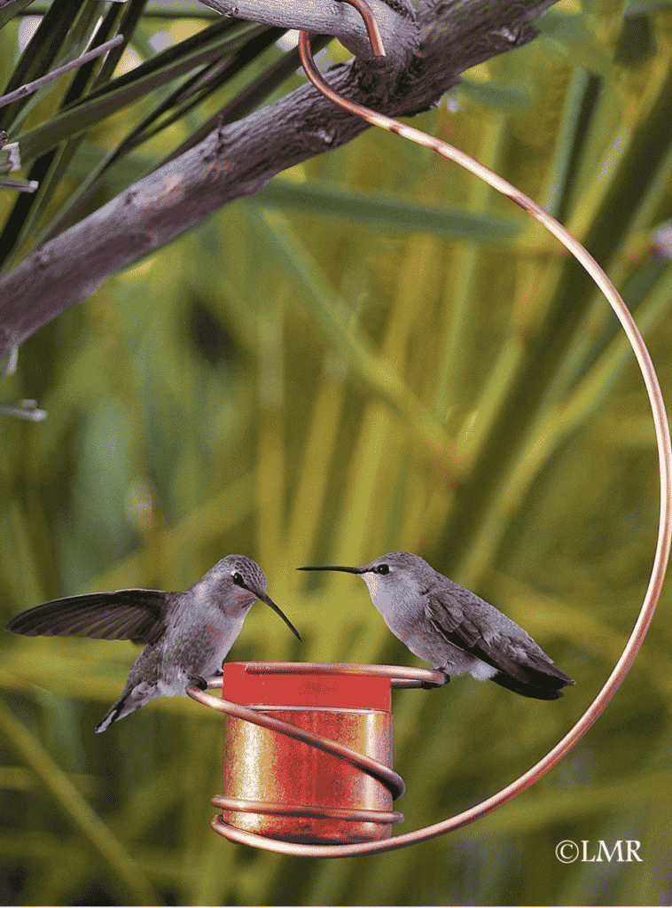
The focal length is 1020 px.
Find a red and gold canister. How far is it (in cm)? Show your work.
Pixel: (300, 766)
Edges: (277, 672), (338, 841)
Apparent span = √((338 − 277)² + (841 − 672)²) = 180 px
Actual span ≈ 5.2 cm
Distance = focal length × actual span ÷ apparent span = 1020 × 5.2 ÷ 180 = 29.5 cm
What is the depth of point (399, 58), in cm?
30.3
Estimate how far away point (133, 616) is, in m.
0.339
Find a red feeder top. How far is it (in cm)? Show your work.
Pixel: (305, 689)
Edges: (223, 684), (390, 694)
Apparent span = √((390 − 223)² + (694 − 684)²) = 167 px
Actual span ≈ 4.9 cm
Distance = focal length × actual span ÷ apparent span = 1020 × 4.9 ÷ 167 = 29.9 cm
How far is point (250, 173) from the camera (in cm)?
32.2
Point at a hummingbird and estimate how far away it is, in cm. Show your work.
Pixel: (161, 629)
Edges: (6, 629), (278, 609)
Apparent span = √((278 − 6)² + (629 − 609)²) = 273 px
Actual span ≈ 8.7 cm
Distance = focal length × actual span ÷ apparent span = 1020 × 8.7 ÷ 273 = 32.5 cm
